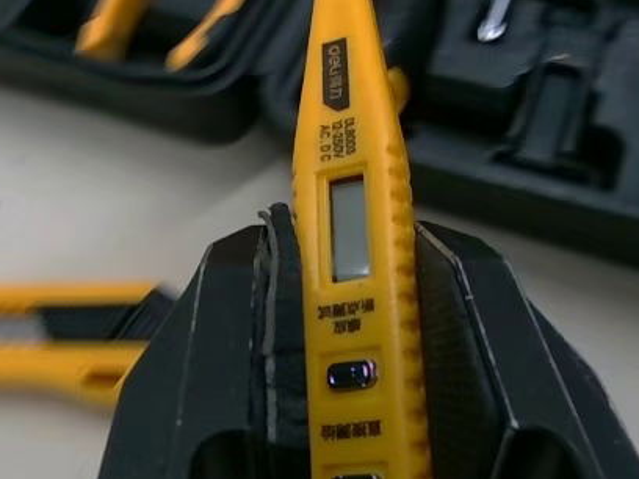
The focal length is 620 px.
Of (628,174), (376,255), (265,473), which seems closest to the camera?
(265,473)

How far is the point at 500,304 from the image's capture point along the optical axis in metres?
0.065

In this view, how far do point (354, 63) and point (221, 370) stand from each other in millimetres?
57

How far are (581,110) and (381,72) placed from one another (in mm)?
88

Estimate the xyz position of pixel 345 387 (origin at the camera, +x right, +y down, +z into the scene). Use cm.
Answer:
(0.3, 1.8, 7.3)

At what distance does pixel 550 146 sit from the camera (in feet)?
0.528

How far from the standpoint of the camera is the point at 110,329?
0.560ft

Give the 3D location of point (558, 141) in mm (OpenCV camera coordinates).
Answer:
(62, -25, 161)

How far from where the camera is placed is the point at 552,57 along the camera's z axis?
0.554 ft

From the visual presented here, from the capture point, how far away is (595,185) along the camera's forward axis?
0.155 meters

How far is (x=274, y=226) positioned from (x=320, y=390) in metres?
0.024

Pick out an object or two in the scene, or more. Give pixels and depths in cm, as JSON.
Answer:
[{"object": "yellow voltage tester pen", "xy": [351, 290], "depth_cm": 7.8}]

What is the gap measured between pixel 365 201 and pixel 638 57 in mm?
121

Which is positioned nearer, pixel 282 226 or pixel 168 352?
pixel 168 352

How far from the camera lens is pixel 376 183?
8.6 centimetres

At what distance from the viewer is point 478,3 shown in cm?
17.9

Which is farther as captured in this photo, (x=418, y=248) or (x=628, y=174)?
(x=628, y=174)

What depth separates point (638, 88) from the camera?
0.526 feet
